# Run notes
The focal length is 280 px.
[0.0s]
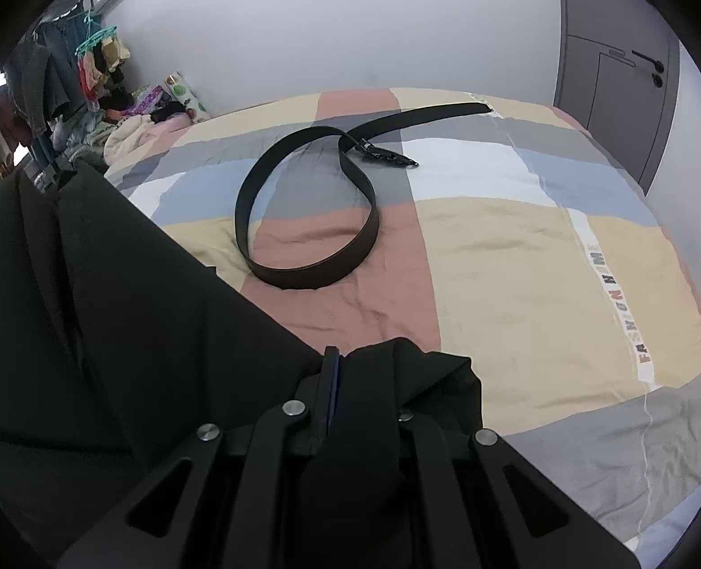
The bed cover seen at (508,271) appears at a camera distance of 21.9 cm.
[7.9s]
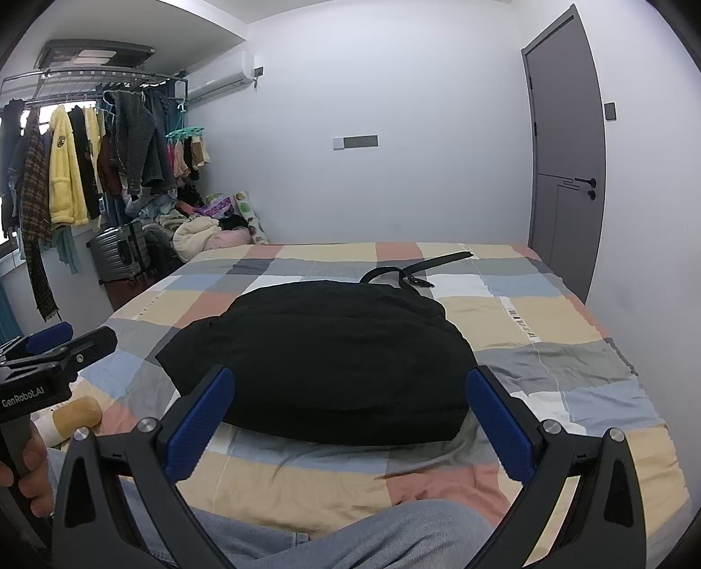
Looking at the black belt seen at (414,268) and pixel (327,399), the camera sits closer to pixel (327,399).
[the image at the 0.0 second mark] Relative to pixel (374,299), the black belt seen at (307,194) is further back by 11.0 cm.
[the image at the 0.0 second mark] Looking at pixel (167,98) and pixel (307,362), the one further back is pixel (167,98).
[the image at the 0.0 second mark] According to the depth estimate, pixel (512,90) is 110.4 cm from the camera.
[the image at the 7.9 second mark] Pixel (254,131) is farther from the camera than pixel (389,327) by 154.8 cm.
